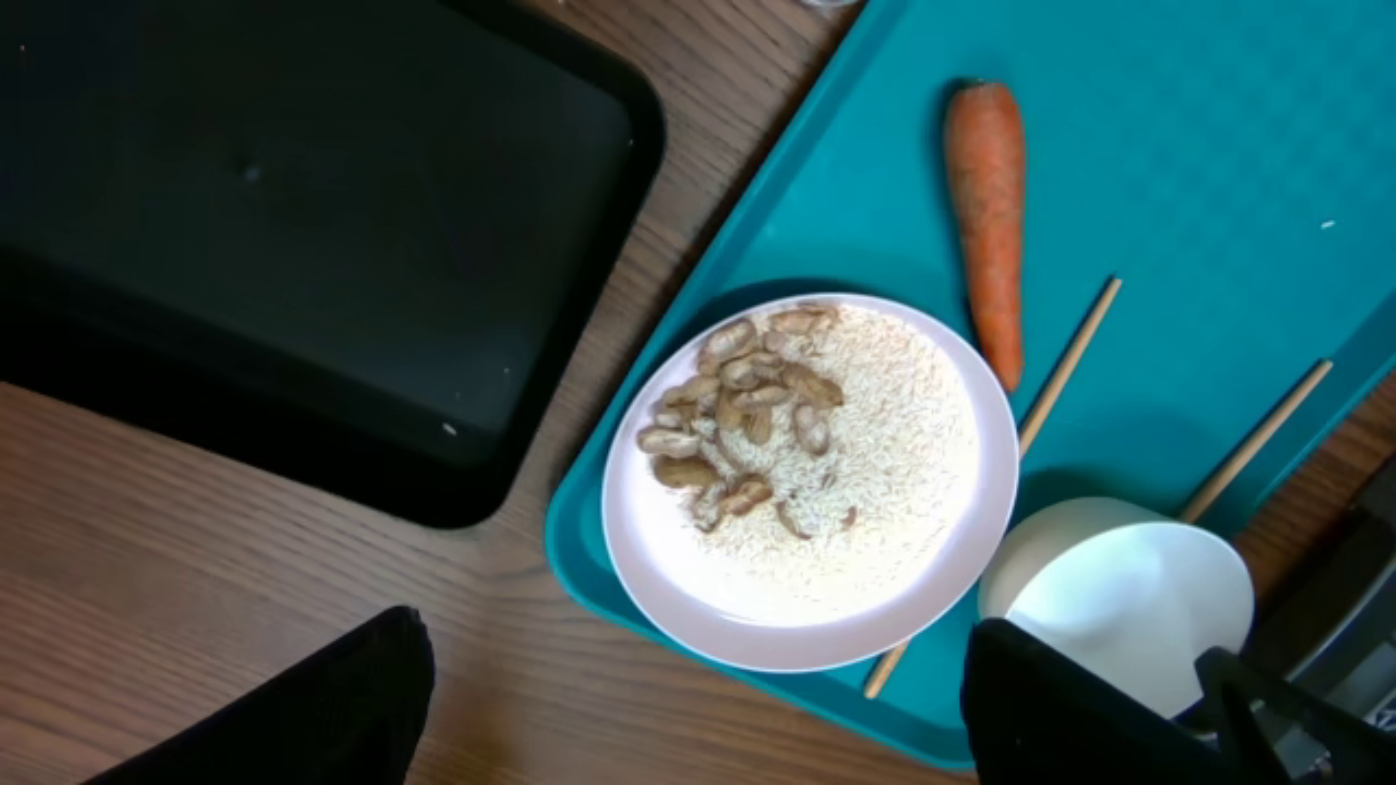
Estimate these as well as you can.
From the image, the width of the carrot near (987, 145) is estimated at 2.3 centimetres.
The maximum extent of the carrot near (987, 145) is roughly 10.8 centimetres.
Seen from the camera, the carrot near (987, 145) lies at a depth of 26.2 centimetres.
